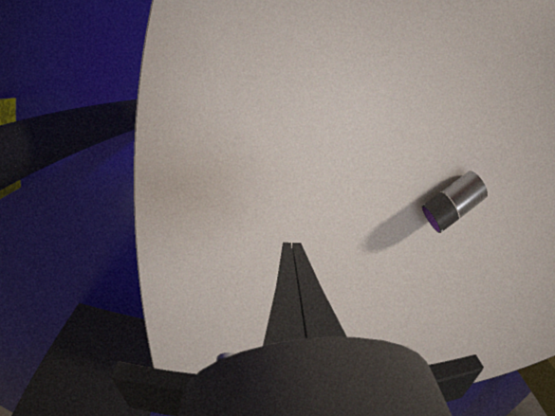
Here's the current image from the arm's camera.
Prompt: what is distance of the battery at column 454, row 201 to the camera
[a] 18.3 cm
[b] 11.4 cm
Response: a

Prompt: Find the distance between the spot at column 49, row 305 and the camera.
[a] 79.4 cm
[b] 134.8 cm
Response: b

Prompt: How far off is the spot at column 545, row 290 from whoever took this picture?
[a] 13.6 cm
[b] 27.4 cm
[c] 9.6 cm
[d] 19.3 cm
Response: b

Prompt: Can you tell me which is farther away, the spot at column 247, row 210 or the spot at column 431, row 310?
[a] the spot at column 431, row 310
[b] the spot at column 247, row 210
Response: a

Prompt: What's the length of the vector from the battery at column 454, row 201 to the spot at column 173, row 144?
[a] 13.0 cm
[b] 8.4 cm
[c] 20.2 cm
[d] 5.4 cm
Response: c

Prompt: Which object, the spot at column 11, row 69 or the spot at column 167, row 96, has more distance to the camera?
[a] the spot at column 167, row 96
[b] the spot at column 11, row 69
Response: b

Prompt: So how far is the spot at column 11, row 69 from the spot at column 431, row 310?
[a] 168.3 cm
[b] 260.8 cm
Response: a

